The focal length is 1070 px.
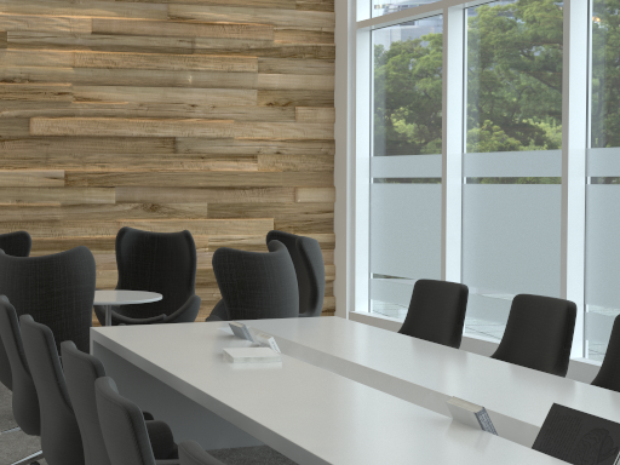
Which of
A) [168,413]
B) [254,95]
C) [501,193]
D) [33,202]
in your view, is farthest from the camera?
[254,95]

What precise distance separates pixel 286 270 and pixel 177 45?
4.67m

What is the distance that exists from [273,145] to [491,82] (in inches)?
101

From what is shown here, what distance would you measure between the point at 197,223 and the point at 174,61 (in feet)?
5.49

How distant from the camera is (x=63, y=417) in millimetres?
4246

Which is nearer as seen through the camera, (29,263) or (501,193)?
(29,263)

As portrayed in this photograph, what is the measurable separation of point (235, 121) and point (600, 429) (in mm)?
8143

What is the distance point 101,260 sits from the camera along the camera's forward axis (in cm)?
1062

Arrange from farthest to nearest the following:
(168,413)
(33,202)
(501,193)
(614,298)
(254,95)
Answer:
(254,95)
(33,202)
(501,193)
(614,298)
(168,413)

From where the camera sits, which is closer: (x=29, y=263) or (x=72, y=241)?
(x=29, y=263)

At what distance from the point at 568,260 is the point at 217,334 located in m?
3.91

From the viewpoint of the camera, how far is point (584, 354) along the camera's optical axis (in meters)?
8.74

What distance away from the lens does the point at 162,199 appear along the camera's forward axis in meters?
10.9

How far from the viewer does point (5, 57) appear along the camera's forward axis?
1017 centimetres

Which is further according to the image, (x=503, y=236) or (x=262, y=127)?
(x=262, y=127)

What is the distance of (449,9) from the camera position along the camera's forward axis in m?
9.93

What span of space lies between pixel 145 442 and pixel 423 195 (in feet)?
26.3

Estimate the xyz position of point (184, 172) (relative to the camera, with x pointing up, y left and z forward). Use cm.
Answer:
(61, 128, 1090)

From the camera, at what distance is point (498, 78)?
9.58 m

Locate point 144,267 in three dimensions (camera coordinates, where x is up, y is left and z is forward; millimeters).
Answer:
(-301, 1441, 9275)

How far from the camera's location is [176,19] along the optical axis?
10.8m

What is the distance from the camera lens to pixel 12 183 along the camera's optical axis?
33.6 feet

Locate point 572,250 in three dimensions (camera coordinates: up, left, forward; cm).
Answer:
(-14, -203, 865)
